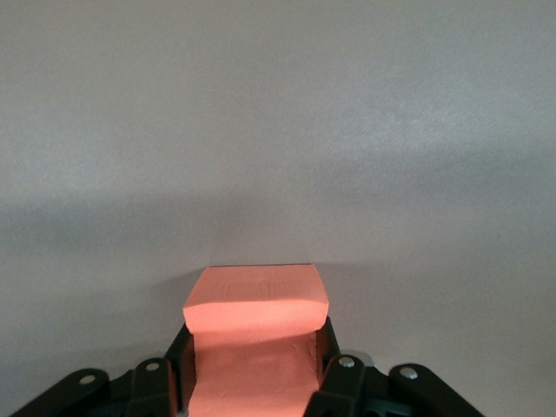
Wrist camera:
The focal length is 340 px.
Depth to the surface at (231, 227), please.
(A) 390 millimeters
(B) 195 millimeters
(B) 195 millimeters
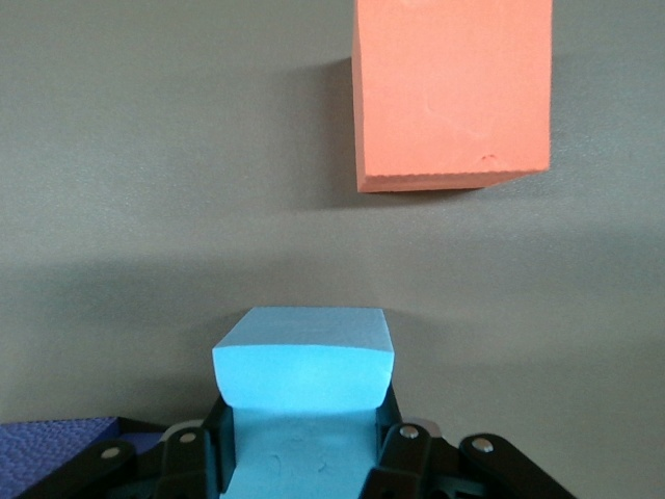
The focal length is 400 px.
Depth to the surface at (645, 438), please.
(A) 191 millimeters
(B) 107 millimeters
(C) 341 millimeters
(A) 191 millimeters
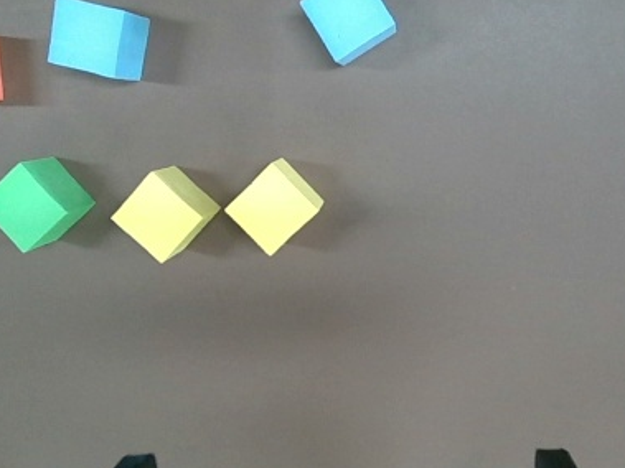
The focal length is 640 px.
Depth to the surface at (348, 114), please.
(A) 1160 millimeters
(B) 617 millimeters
(B) 617 millimeters
